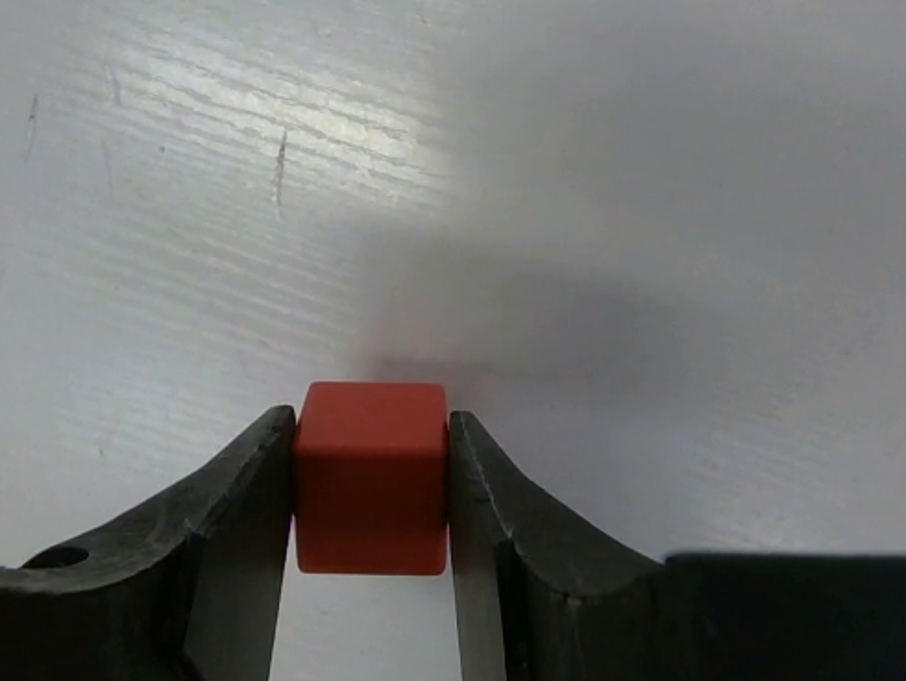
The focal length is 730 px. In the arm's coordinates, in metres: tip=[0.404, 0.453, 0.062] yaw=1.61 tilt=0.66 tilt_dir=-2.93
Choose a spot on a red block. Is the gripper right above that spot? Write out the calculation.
Red block: pixel (372, 439)
Going straight down, the gripper lands at: (370, 426)
Gap right in the picture ≈ 0.003 m
Gap up in the picture ≈ 0.002 m
Picture right, in the arm's axes = (cos(yaw), sin(yaw)) = (cos(1.61), sin(1.61)) = (-0.039, 0.999)
Picture up, in the arm's axes = (-sin(yaw), cos(yaw)) = (-0.999, -0.039)
Move = gap right × picture right + gap up × picture up = 0.003 × (-0.039, 0.999) + 0.002 × (-0.999, -0.039) = (-0.002, 0.003) m
Target = tip + move = (0.404, 0.453) + (-0.002, 0.003) = (0.402, 0.456) m
Distance to move = √((-0.002)² + 0.003²) = 0.004 m
Lined up (within 0.02 m)? 0.004 < 0.02, so yes
